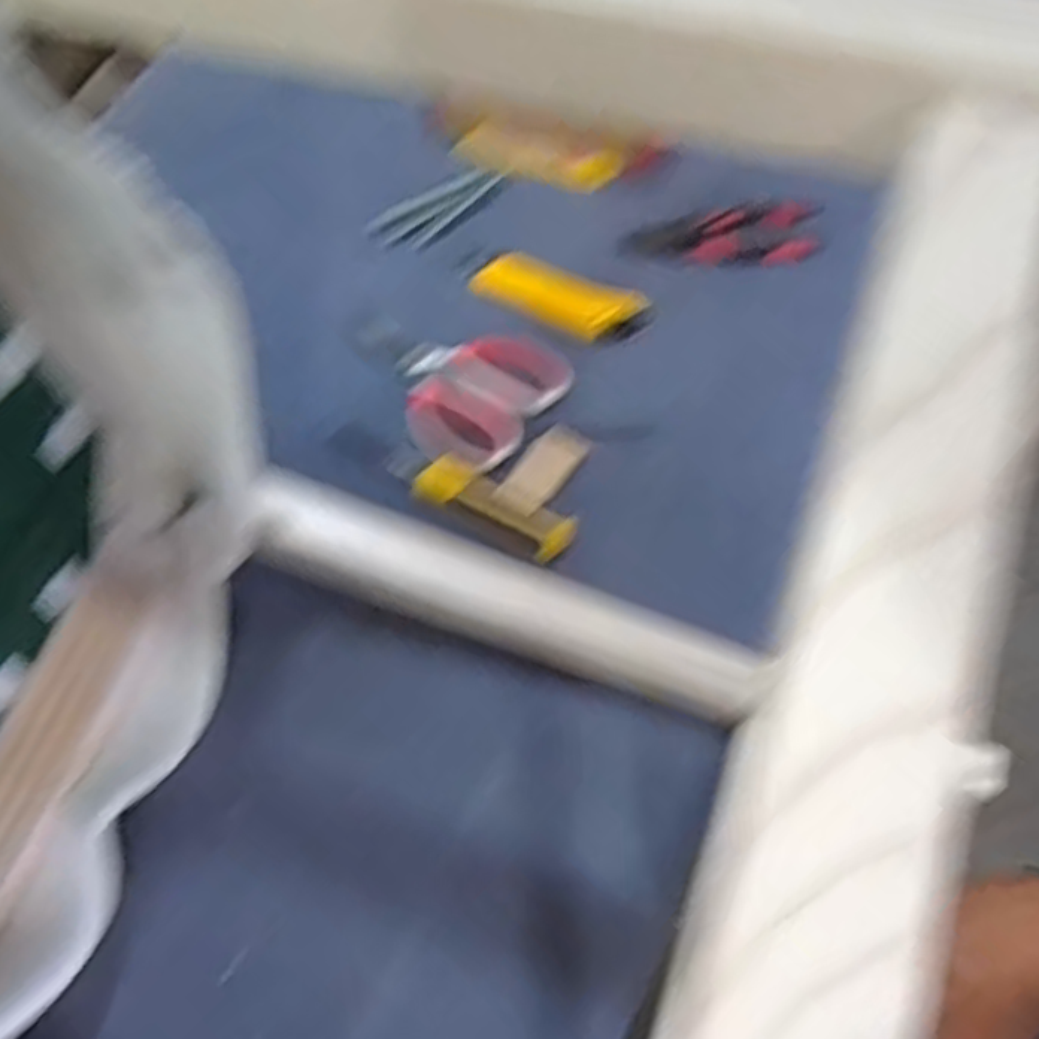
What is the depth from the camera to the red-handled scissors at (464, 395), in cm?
76.6
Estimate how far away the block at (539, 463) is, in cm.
72.3
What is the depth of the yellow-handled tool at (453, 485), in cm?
71.8
